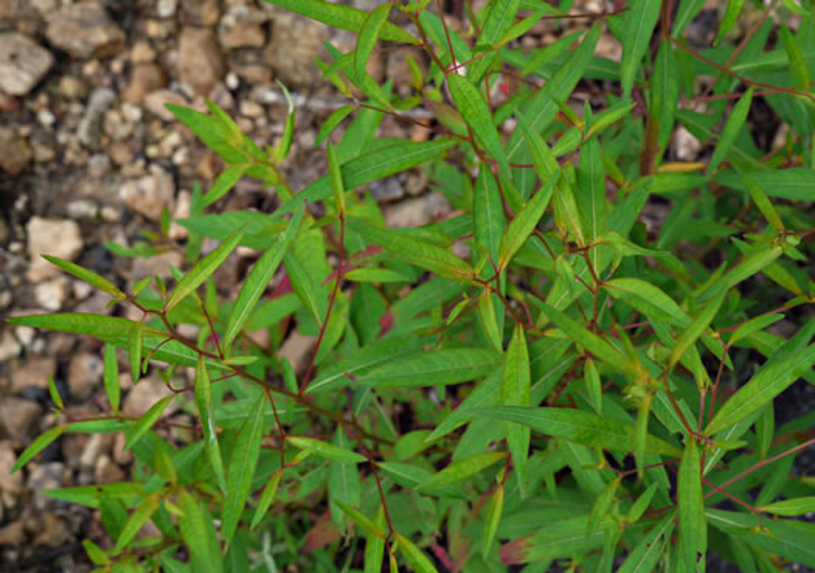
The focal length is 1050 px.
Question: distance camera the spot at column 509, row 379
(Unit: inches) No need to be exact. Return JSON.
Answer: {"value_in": 12}

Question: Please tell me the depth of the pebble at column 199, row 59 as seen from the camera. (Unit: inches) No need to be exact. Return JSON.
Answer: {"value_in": 19}

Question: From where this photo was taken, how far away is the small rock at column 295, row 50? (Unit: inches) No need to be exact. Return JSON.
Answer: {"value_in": 19}

